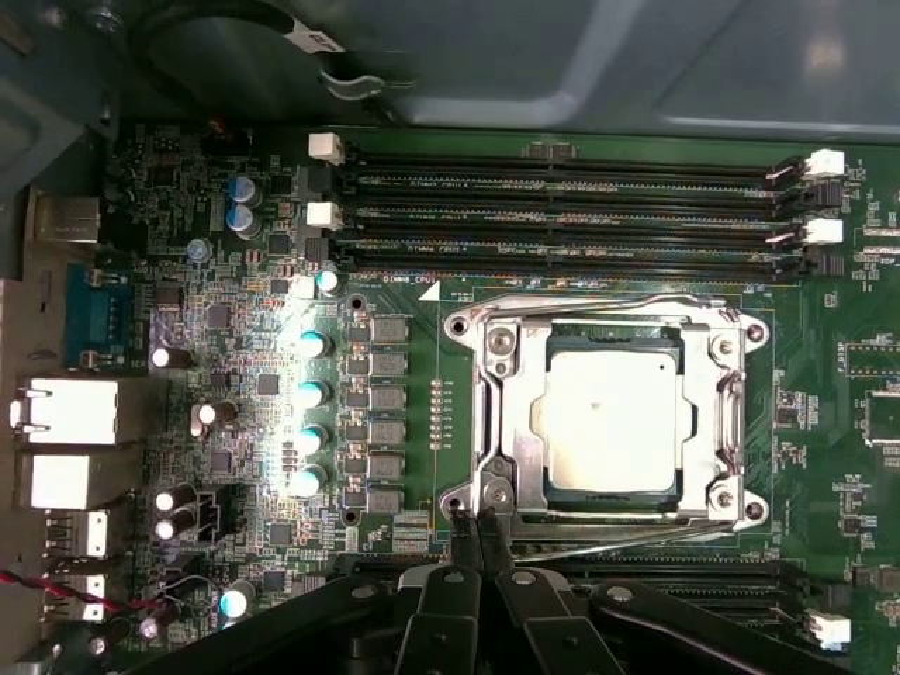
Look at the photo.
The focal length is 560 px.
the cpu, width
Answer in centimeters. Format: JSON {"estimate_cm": 4.4}
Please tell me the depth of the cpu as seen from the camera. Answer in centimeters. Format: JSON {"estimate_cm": 17.0}
